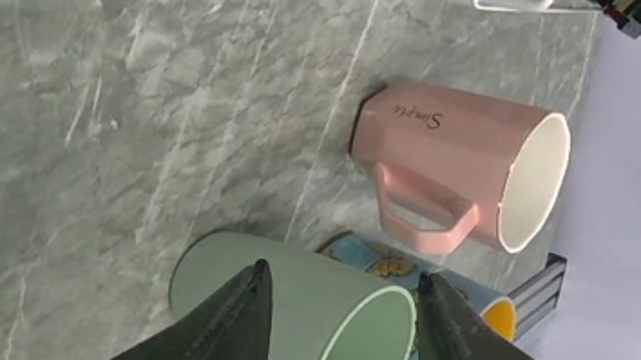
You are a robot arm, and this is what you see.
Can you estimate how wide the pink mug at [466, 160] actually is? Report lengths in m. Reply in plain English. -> The pink mug at [466, 160] is approximately 0.127 m in width.
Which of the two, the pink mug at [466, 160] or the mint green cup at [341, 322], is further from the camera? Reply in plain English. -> Comparing the mint green cup at [341, 322] and the pink mug at [466, 160], the more distant object is the pink mug.
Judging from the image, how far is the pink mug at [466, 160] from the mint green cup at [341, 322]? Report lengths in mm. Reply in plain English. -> As the crow flies, the pink mug at [466, 160] to the mint green cup at [341, 322] is 127 mm.
